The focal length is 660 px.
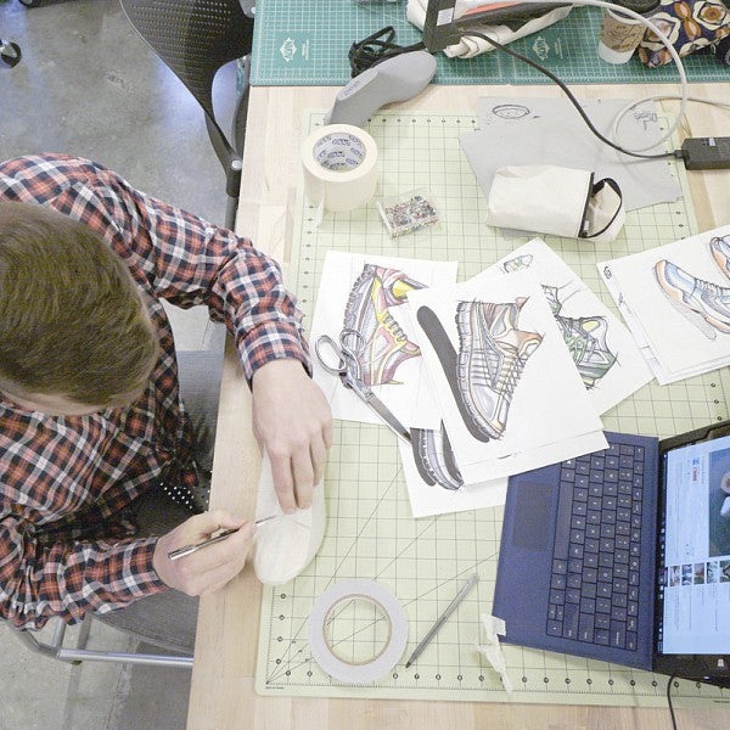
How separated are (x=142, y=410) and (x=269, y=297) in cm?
26

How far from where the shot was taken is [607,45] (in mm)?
1167

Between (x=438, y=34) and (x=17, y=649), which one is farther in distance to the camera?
(x=17, y=649)

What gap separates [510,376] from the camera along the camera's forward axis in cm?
92

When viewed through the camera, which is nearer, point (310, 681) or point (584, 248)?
point (310, 681)

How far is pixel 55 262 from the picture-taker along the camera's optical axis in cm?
59

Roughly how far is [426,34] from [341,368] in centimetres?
63

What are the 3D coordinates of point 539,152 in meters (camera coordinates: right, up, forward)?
(0.29, 0.35, 1.09)

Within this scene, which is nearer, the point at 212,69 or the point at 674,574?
the point at 674,574

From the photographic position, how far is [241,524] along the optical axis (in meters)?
0.79

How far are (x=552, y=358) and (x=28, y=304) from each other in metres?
0.66

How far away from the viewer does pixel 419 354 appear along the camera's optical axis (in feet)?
3.08

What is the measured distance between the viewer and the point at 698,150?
108cm

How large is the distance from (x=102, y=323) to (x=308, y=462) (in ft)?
1.04

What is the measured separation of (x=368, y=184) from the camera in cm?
101

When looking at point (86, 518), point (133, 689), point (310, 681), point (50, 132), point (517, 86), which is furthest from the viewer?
point (50, 132)

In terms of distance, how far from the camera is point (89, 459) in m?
0.87

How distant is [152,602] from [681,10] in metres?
1.31

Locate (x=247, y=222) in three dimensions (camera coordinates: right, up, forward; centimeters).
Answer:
(-18, 22, 103)

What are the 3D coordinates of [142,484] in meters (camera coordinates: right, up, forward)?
(-0.34, -0.18, 1.02)

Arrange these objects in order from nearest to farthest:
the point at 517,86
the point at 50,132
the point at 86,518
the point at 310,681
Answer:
the point at 310,681 < the point at 86,518 < the point at 517,86 < the point at 50,132

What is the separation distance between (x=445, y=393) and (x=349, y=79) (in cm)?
62

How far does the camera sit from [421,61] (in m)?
1.12
